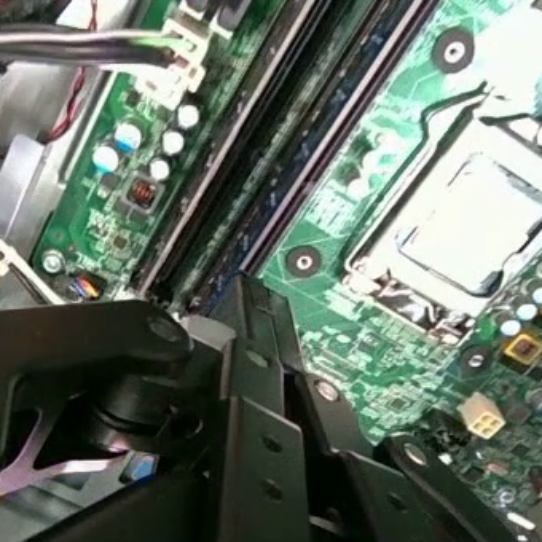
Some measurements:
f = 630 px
Find the distance between the processor socket at (480, 200) and the camera. Give it in centimeters. Round it. Answer: 19
Find the distance between the green motherboard at (494, 263) and the camera. Give it in centimeters. Round it. Answer: 20
Determine whether the processor socket at (480, 200) is narrower than 5 centimetres. Answer: nope
